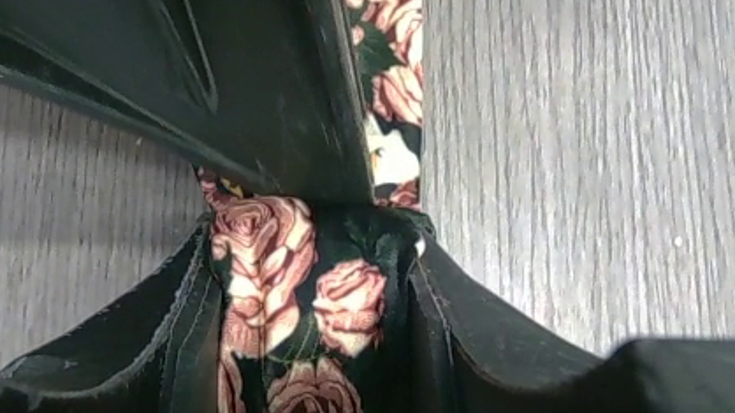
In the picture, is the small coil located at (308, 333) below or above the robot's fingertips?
The small coil located at (308, 333) appears below the robot's fingertips in the picture.
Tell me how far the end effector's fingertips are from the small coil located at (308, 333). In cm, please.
Estimated at 4.5 cm.
